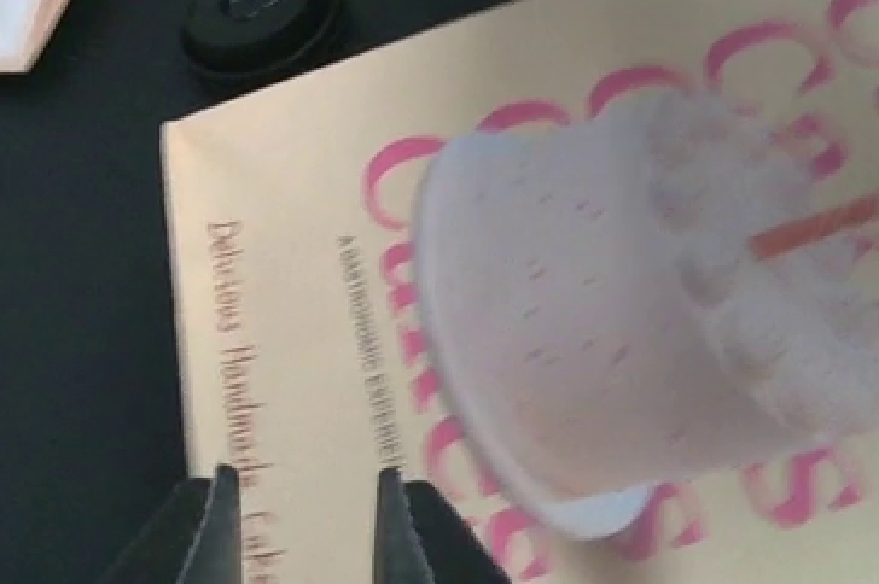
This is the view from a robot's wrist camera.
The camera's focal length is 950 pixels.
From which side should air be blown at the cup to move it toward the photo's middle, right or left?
Right
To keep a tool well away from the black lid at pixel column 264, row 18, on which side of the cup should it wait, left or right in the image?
Right
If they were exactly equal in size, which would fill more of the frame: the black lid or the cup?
The cup
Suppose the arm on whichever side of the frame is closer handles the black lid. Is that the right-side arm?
No
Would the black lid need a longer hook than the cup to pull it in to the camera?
Yes
